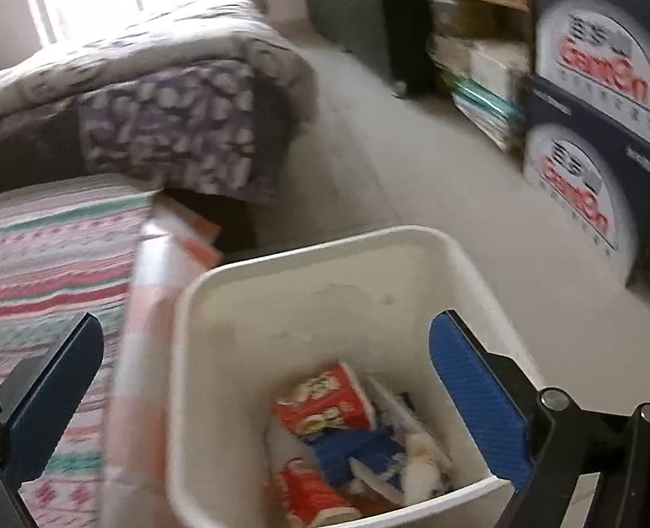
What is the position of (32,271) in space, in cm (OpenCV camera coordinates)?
(-30.6, 1.9, 34.6)

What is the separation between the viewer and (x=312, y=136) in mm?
1097

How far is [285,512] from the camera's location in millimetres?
335

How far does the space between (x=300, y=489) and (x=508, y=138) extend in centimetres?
78.9

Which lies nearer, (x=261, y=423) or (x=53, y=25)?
(x=261, y=423)

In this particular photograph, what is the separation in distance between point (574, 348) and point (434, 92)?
985 mm

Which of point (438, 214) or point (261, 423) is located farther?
point (438, 214)

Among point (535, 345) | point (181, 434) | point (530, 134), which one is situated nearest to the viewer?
point (181, 434)

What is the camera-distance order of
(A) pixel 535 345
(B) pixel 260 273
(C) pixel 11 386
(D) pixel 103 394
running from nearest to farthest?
(C) pixel 11 386
(D) pixel 103 394
(B) pixel 260 273
(A) pixel 535 345

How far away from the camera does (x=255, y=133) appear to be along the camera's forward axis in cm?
57.2

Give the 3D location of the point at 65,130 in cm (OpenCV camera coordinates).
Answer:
(-41.0, -20.3, 51.7)

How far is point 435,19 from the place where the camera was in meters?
0.979

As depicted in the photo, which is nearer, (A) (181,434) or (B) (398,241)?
(A) (181,434)

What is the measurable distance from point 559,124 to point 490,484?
67.2 cm

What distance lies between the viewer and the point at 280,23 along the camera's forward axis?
2202 mm

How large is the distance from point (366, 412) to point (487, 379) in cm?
34.5

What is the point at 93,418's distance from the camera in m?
0.225

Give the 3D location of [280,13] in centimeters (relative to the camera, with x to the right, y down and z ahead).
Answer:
(-24.5, -156.5, 216.5)

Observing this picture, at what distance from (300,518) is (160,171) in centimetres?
49.3

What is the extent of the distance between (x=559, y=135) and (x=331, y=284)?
57.6cm

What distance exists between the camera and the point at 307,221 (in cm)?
80.5

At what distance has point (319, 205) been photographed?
844 millimetres

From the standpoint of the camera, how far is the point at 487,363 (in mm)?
85
